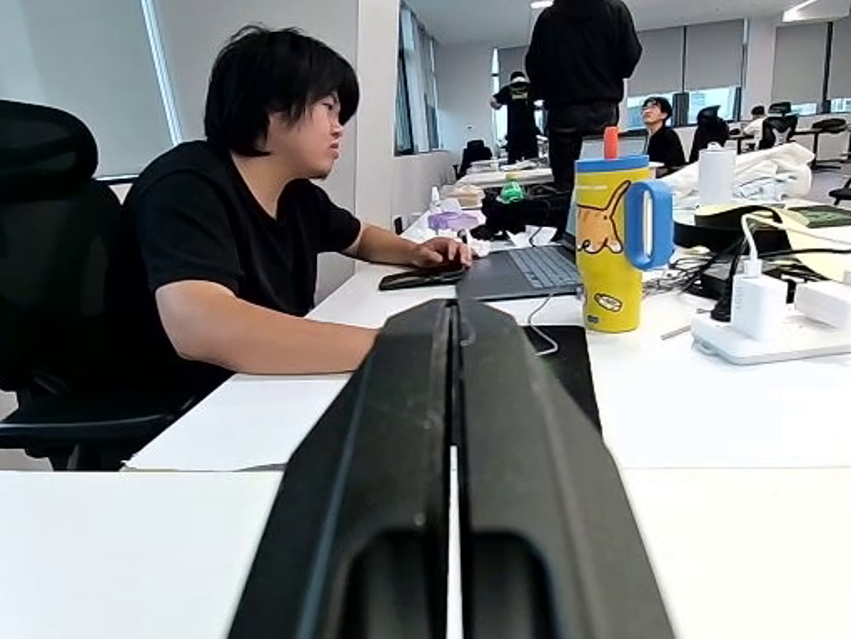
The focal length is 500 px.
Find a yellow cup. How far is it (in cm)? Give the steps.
Position in the image: (614, 187)
Edge pixels: (624, 157), (624, 331)
Span in pixels = 331 − 157 = 174 px
Real span ≈ 20.3 cm
Depth = focal length × real span / span in pixels = 500 × 20.3 / 174 = 58.3 cm
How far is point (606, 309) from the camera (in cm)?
60.7
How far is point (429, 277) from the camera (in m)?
0.912
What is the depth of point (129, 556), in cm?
31.4
